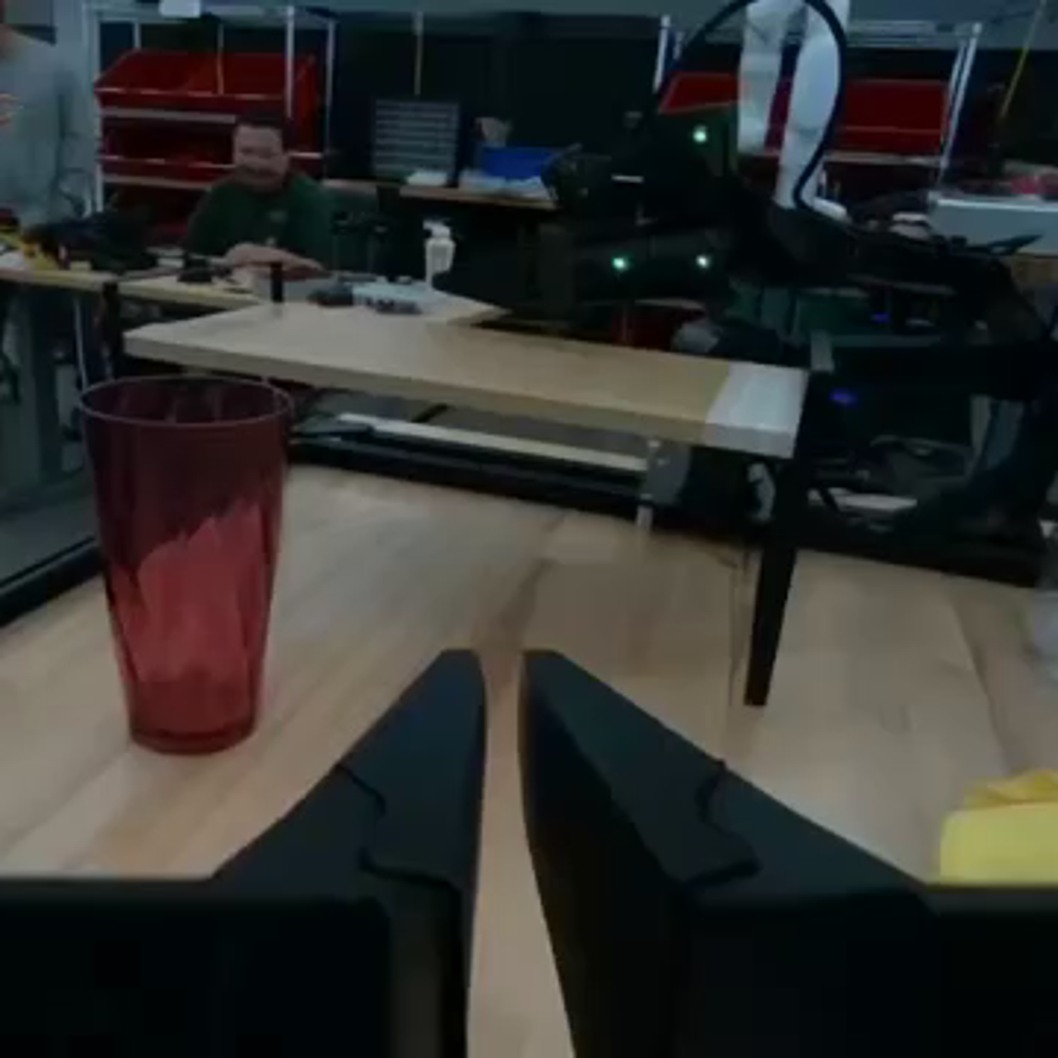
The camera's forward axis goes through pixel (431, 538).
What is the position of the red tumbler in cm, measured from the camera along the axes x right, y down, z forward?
(-9.7, -4.0, 37.8)

